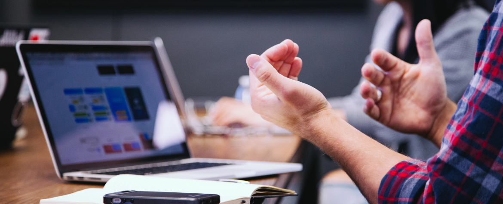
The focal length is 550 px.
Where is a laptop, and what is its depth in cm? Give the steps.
Position in the image: (118, 112)
Opposite edges: (16, 48), (293, 171)
Size in the image = sqrt((293 - 16)**2 + (171 - 48)**2) = 303 px
Actual size ~ 40.0 cm
Distance from the camera = focal length * actual size / size in the image = 550 * 40.0 / 303 = 72.6 cm
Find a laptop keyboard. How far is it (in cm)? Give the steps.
Position in the image: (164, 168)
Opposite edges: (95, 173), (228, 164)
Size in the image = sqrt((228 - 95)**2 + (173 - 164)**2) = 133 px
Actual size ~ 17.1 cm
Distance from the camera = focal length * actual size / size in the image = 550 * 17.1 / 133 = 70.7 cm
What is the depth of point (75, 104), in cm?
71.0
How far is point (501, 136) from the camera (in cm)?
51.0
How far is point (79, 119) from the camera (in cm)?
70.6
